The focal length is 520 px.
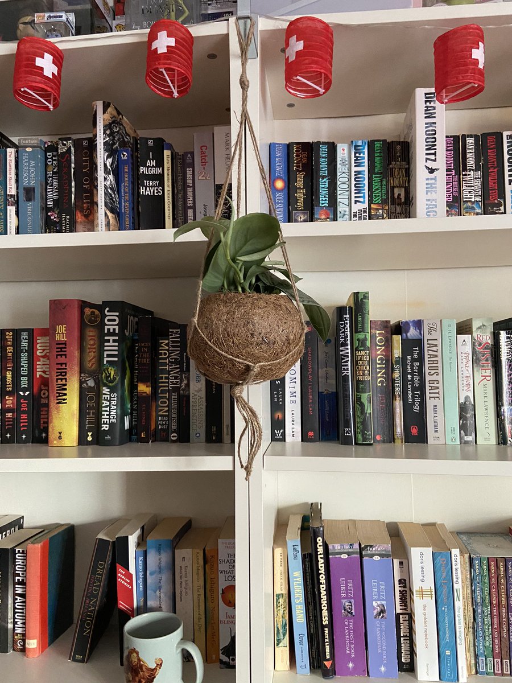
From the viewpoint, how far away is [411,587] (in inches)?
34.9

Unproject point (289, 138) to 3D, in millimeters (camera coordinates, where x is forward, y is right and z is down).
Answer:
(1108, 70, -429)

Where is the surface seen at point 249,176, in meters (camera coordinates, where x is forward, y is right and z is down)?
(0.79, -0.01, -0.25)

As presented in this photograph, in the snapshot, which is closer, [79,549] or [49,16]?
[49,16]

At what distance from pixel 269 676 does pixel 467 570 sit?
376 millimetres

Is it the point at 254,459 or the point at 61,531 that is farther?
the point at 61,531

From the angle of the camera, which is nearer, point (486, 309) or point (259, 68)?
point (259, 68)

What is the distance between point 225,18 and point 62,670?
3.66 feet

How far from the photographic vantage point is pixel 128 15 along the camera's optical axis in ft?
2.87

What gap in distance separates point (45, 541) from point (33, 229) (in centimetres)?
58

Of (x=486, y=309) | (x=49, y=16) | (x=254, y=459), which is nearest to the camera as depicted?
(x=254, y=459)

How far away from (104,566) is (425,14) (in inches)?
41.2

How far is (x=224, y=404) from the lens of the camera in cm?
96

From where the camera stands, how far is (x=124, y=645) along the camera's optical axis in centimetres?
85

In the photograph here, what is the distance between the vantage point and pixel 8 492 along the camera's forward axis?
1.13 m

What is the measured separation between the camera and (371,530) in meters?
0.99

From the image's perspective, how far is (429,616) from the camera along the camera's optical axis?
874 millimetres

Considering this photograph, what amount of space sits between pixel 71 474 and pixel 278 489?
445mm

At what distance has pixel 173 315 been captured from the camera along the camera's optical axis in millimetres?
1122

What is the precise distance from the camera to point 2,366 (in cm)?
100

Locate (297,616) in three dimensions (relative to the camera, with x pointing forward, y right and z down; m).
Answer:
(0.90, 0.07, 0.47)

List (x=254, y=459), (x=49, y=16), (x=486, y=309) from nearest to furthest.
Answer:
(x=254, y=459)
(x=49, y=16)
(x=486, y=309)

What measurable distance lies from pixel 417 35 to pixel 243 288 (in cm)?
52
